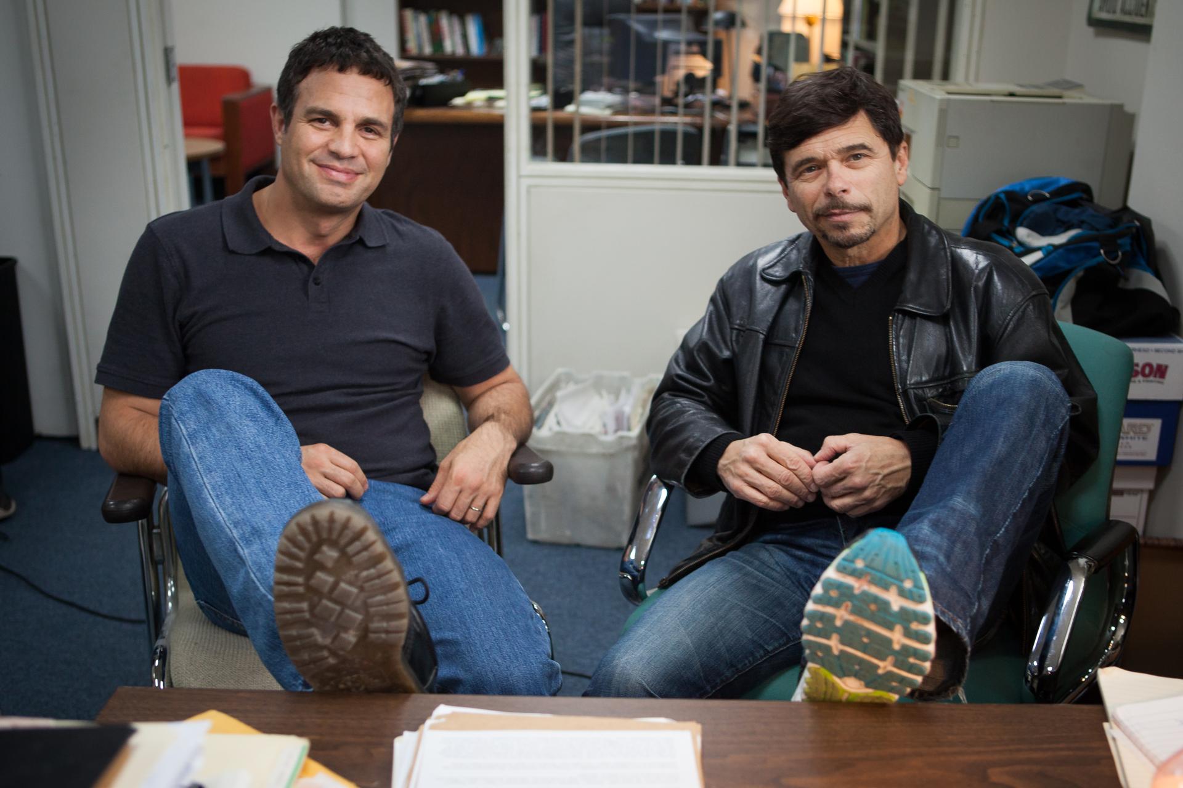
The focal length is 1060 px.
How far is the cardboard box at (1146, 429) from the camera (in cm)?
231.6
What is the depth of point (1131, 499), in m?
2.391
